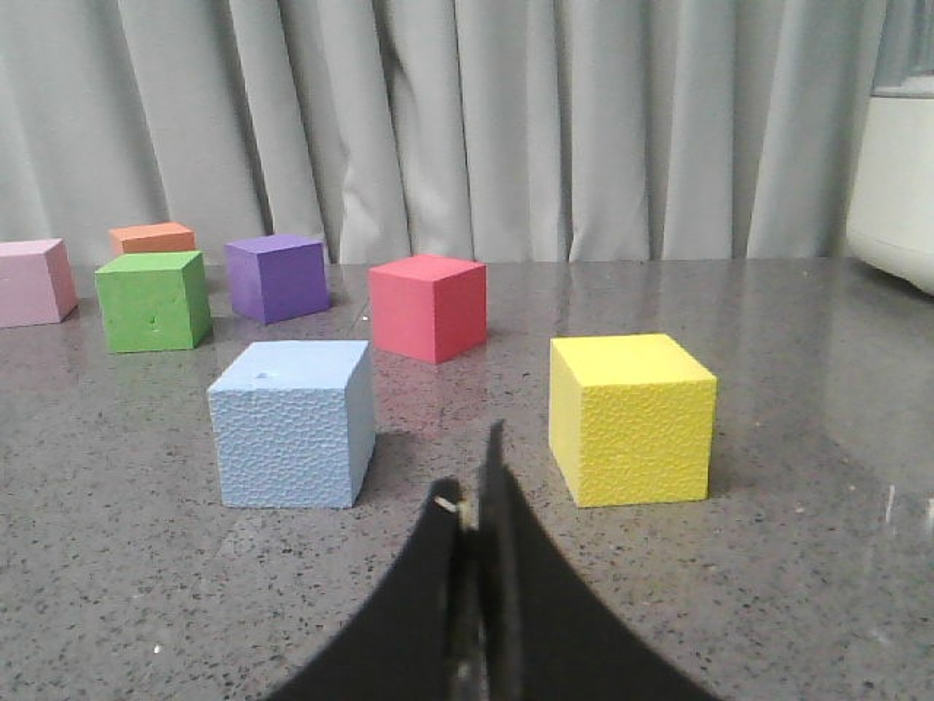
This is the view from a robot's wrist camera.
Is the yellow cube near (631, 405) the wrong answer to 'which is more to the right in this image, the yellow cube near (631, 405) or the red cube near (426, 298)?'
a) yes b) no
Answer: b
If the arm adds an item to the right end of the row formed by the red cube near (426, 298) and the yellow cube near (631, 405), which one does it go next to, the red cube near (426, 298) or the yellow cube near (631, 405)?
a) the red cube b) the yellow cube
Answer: b
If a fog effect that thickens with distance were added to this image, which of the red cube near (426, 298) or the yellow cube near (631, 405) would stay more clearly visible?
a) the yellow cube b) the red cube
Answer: a
